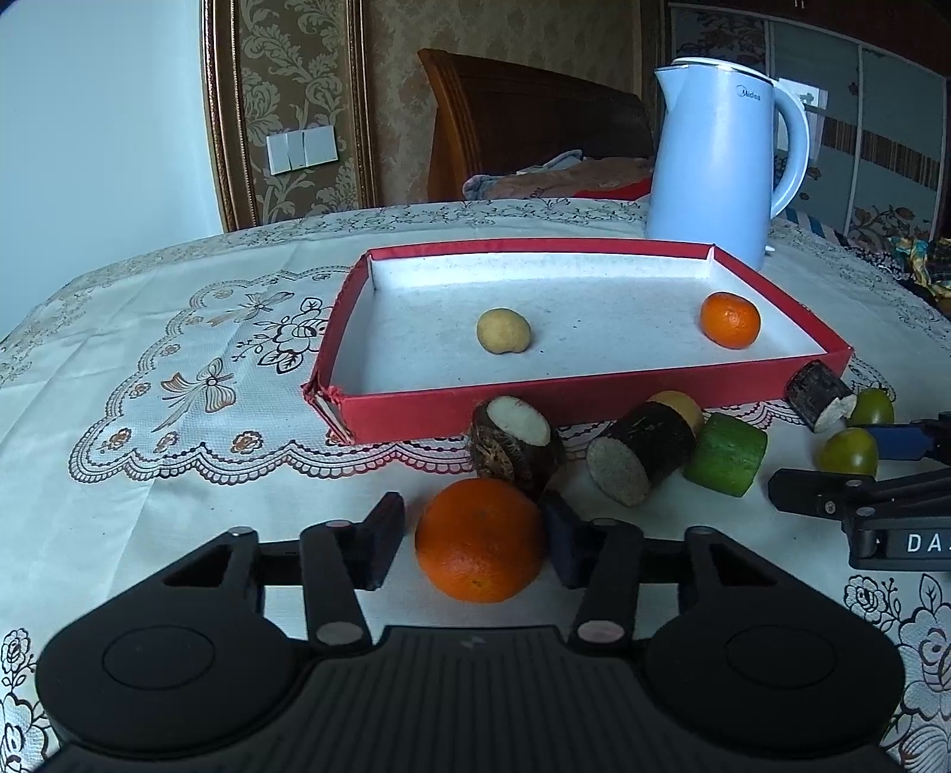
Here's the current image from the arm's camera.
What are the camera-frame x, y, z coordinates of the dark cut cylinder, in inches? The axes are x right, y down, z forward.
(2.5, 0.8, 6.2)
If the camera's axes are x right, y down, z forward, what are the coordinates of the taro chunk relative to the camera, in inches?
(0.6, 0.6, 6.2)
